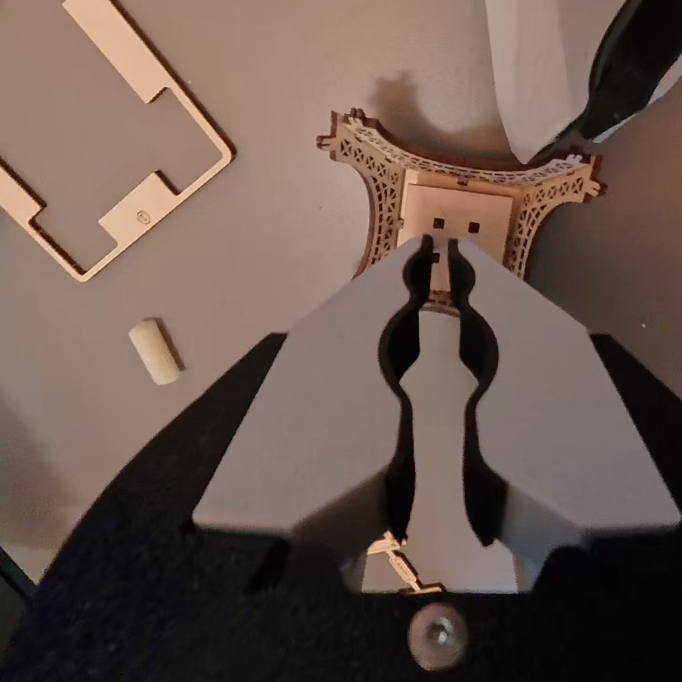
Between the surface at column 355, row 397 and the surface at column 146, row 358, the distance is 15.5 centimetres.
The surface at column 146, row 358 is at a depth of 22.0 centimetres.
The Euclidean distance from the surface at column 414, row 385 to the surface at column 624, row 549 measures 13.9 centimetres.
A string stretched from the surface at column 388, row 468 to the surface at column 177, row 56 would measure 14.6 centimetres.
